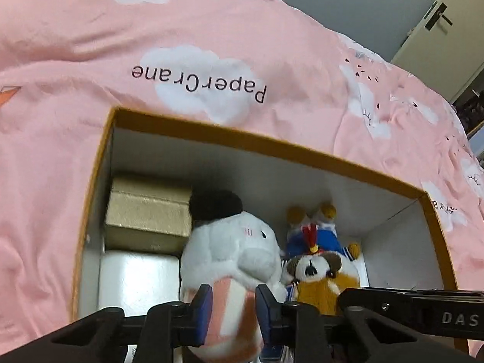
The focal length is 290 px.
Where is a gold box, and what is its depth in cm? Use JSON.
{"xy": [147, 214], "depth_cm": 18.0}
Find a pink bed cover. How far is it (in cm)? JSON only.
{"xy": [27, 68], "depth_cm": 21.2}
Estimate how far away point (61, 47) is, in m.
0.237
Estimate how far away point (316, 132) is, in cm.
35.2
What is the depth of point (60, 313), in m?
0.170
